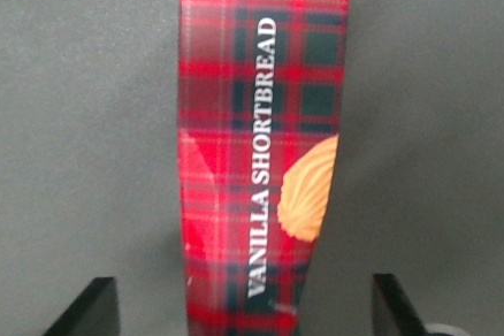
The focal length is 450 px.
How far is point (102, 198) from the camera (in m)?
0.209
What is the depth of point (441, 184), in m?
0.220
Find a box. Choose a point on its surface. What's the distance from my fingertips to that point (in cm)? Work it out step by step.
Where the fingertips would meet: at (241, 279), depth ~ 16.3 cm
Box: at (254, 188), depth ~ 11.3 cm
Ahead = object depth - fingertip depth = 11.3 - 16.3 = -5.0 cm
Right of the fingertips ~ 0.7 cm
Down from the fingertips ~ -3.9 cm
Total distance = sqrt(ahead**2 + right**2 + down**2) = sqrt((-5.0)**2 + 0.7**2 + (-3.9)**2) = 6.4 cm
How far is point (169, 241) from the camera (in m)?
0.214
